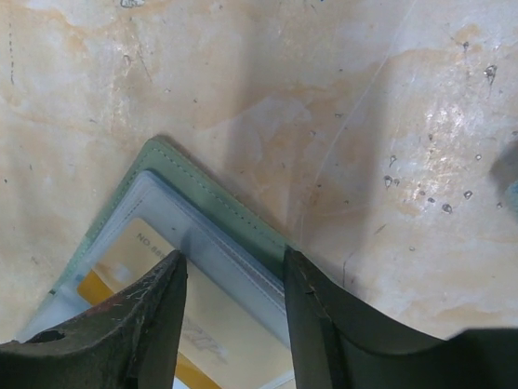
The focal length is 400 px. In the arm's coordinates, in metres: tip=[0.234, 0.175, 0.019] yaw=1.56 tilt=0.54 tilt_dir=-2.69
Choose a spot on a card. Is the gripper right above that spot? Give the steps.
Card: pixel (225, 334)
Spot straight below the gripper: (237, 254)
Offset right in the picture ≈ -0.006 m
Offset up in the picture ≈ -0.040 m
Picture right, in the arm's axes = (cos(yaw), sin(yaw)) = (cos(1.56), sin(1.56)) = (0.011, 1.000)
Picture up, in the arm's axes = (-sin(yaw), cos(yaw)) = (-1.000, 0.011)
Move = offset right × picture right + offset up × picture up = -0.006 × (0.011, 1.000) + (-0.040) × (-1.000, 0.011) = (0.040, -0.006) m
Goal = tip + move = (0.234, 0.175) + (0.040, -0.006) = (0.274, 0.169) m
Distance to move = √(0.040² + (-0.006)²) = 0.040 m
Lined up (within 0.02 m)? 0.040 ≥ 0.02, so no
